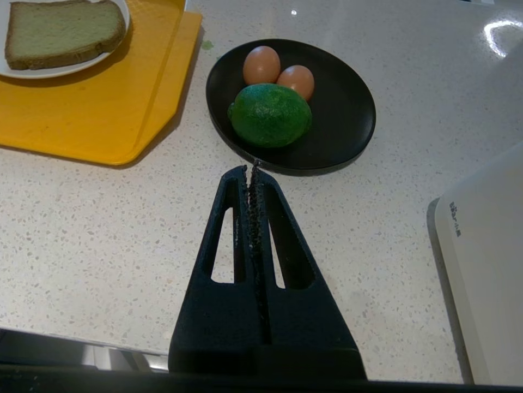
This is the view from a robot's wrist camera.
**Give a pixel on a white appliance, and its distance along the optical axis in cm. (Use 'not visible' if it's out of view.)**
505,251, 26.9 centimeters

**would the dish at pixel 347,108 be more than 40 centimeters across
(Use 'not visible' if it's out of view.)**
no

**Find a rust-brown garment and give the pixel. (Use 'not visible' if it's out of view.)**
not visible

